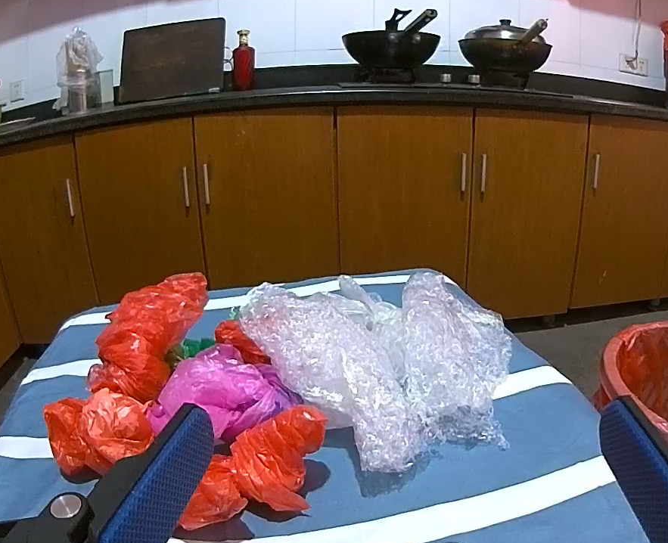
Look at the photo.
[INFO] the spot at 36,224 to the spot at 468,429 depth separation: 2.9 feet
[INFO] which farther the spot at 203,21 or the spot at 201,258: the spot at 203,21
[INFO] spatial distance the spot at 491,108 to the spot at 36,224: 4.6 feet
[INFO] camera-to-spot at 472,92 distance: 3.8 feet
[INFO] depth to the spot at 117,197: 4.0 feet
[INFO] range the spot at 117,197 to the spot at 468,429: 3.9 feet
[INFO] the spot at 491,108 depth value: 3.9 feet
